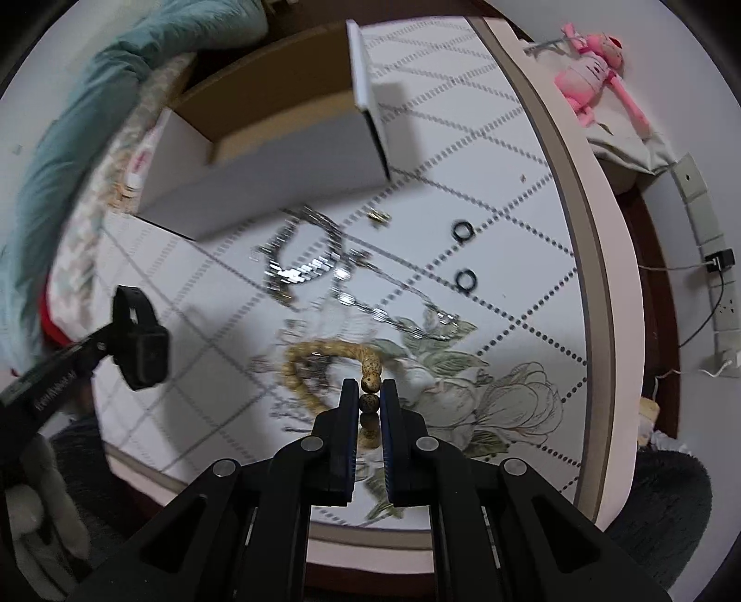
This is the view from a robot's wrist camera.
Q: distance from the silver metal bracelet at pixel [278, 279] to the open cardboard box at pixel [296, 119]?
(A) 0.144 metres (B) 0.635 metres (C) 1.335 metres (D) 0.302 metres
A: (A) 0.144 metres
